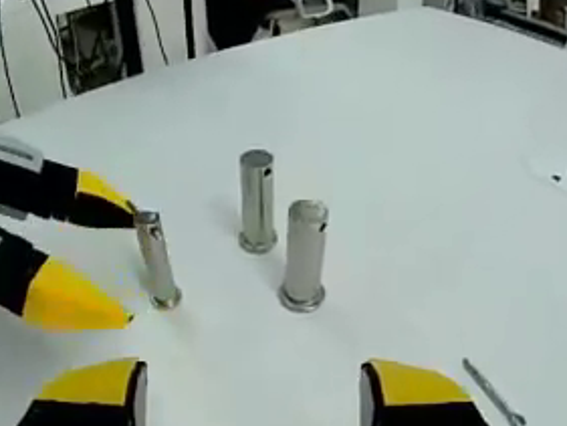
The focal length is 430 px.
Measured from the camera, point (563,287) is 24 cm away.
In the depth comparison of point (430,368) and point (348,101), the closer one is point (430,368).
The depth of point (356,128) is 41 cm.
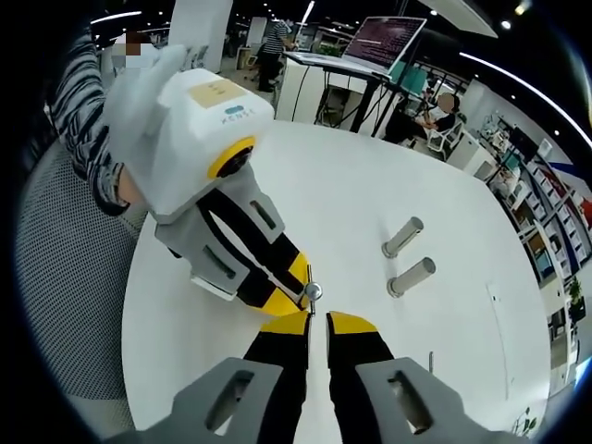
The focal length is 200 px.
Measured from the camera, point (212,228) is 11 cm away.
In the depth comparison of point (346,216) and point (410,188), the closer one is point (346,216).
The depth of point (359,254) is 23 cm.
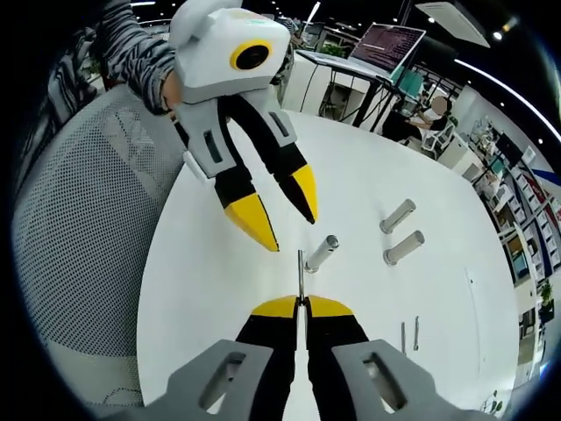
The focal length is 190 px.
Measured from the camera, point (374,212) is 28 cm away.
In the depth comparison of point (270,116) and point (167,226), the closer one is point (270,116).
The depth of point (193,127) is 10 cm.
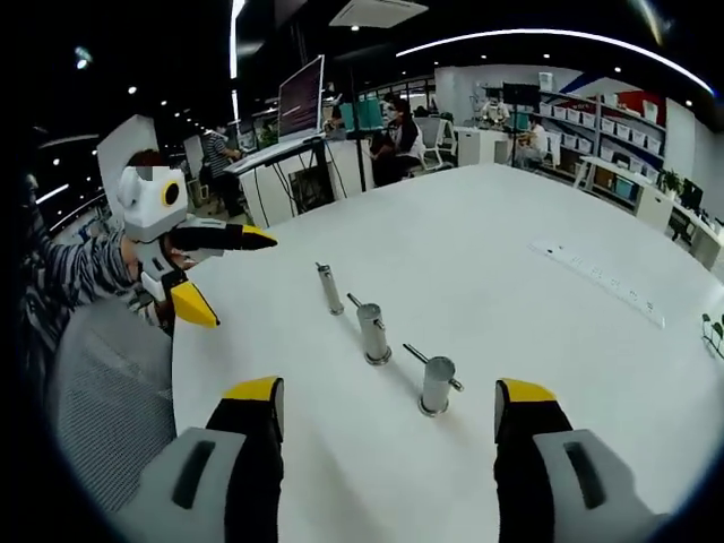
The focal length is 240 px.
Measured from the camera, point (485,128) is 332 cm away.
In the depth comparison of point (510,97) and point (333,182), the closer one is point (333,182).
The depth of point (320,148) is 72 cm.
